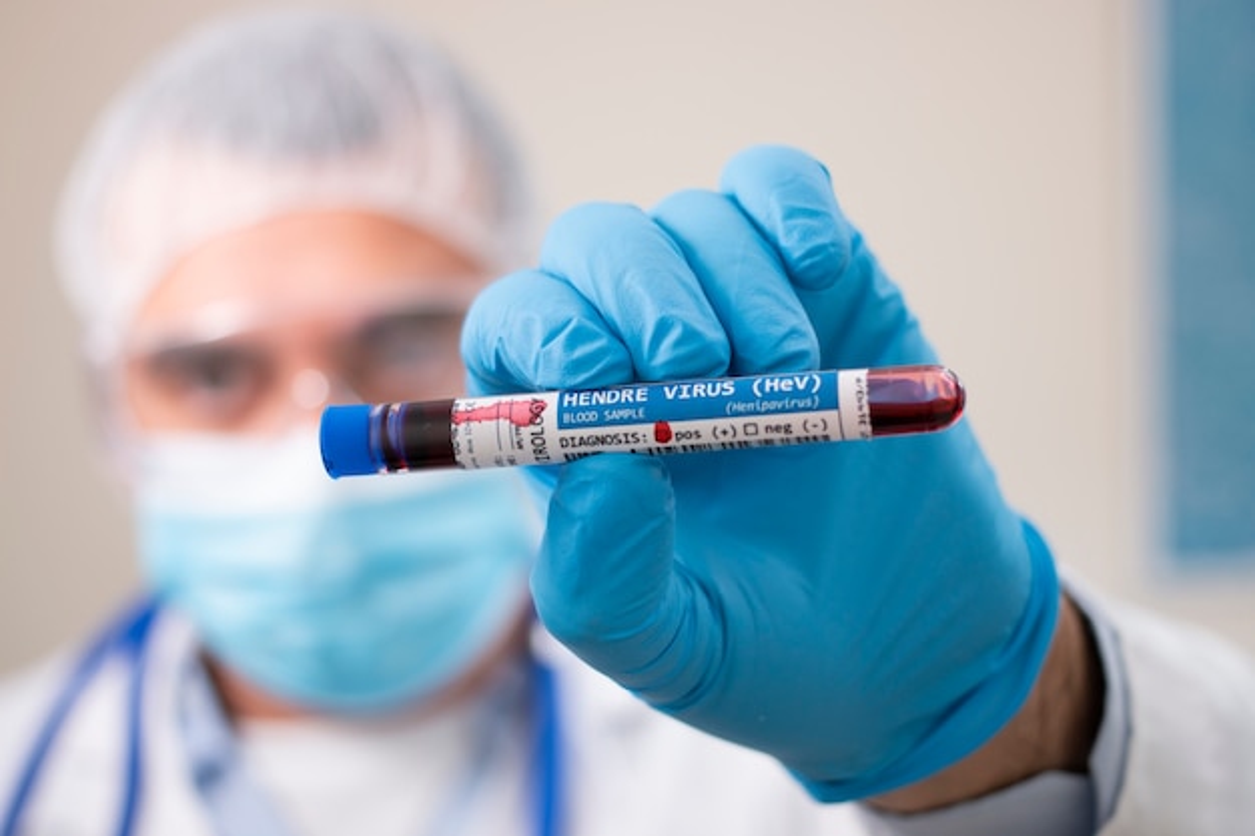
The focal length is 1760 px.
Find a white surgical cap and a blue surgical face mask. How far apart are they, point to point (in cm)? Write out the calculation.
White surgical cap: pixel (281, 153), depth ≈ 71.2 cm
Blue surgical face mask: pixel (333, 568), depth ≈ 67.6 cm
Difference in the image plane ≈ 16.7 cm
Depth difference = 71.2 - 67.6 = 3.6 cm
Distance = √(difference in the image plane² + depth difference²) = √(16.7² + 3.6²) = 17.1 cm
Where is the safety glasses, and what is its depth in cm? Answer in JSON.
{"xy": [289, 363], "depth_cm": 69.5}
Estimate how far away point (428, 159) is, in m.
0.74
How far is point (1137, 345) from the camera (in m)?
0.98
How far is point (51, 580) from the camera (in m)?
0.95
